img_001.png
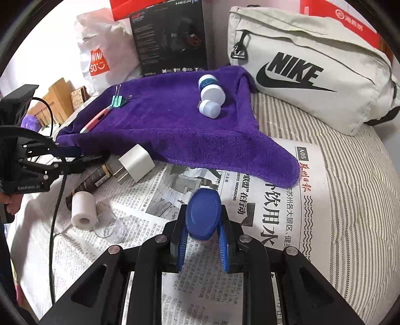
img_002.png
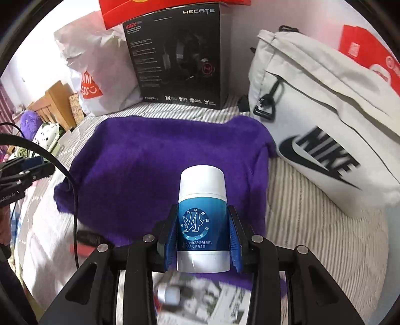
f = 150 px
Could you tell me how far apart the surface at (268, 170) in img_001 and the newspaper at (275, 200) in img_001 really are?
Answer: Around 28 millimetres
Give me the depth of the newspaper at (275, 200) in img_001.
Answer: Around 126 millimetres
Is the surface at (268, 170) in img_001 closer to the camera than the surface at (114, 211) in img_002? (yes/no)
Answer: Yes
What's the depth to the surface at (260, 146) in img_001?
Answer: Around 125 millimetres
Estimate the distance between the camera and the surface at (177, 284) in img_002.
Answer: Around 147 millimetres
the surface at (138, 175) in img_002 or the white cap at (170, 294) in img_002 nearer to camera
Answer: The white cap at (170, 294) in img_002
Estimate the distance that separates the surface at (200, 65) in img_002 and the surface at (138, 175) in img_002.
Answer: Around 230 millimetres
